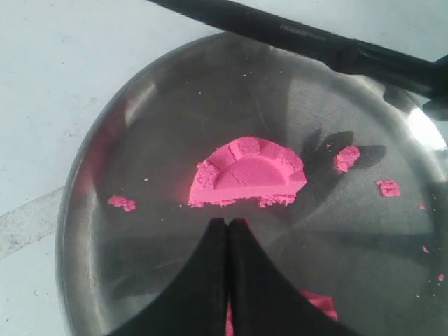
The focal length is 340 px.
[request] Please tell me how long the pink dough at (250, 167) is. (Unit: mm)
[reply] 61 mm
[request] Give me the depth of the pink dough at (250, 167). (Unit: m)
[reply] 0.194 m
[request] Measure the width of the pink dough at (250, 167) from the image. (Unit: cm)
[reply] 3.7 cm
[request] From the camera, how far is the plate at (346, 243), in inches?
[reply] 8.7 in
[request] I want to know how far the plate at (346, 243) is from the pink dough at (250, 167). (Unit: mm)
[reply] 85 mm
